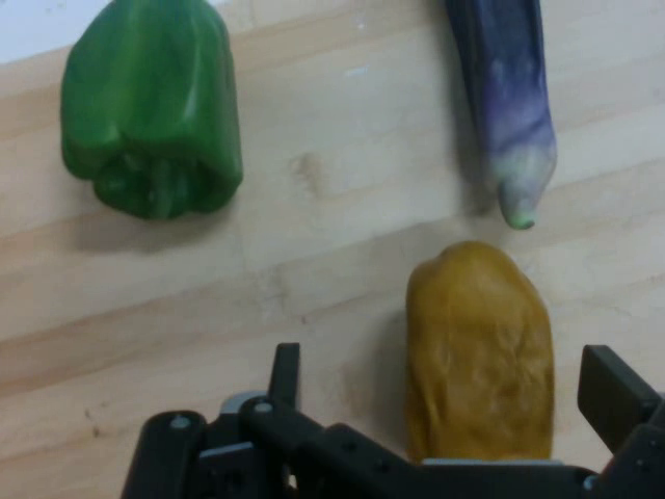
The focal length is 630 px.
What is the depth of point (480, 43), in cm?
26.8
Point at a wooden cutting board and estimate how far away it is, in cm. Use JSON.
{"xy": [312, 270], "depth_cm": 27.1}
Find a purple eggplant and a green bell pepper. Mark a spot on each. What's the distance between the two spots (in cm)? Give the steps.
Purple eggplant: at (504, 94), depth ~ 25.7 cm
Green bell pepper: at (151, 109), depth ~ 23.0 cm
Offset across the image ~ 13.7 cm
Depth offset = 25.7 - 23.0 = 2.7 cm
Straight-line distance = sqrt(offset across the image**2 + depth offset**2) = sqrt(13.7**2 + 2.7**2) = 14.0 cm
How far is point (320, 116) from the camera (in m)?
0.292
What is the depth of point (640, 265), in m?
0.262
